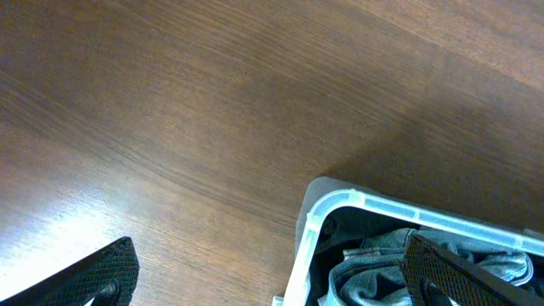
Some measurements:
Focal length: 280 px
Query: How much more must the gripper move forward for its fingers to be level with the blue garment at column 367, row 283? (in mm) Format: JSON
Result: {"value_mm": 66}
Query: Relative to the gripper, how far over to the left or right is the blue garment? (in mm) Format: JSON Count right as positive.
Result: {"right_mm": 69}
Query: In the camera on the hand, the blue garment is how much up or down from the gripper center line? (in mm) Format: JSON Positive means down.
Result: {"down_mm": 99}
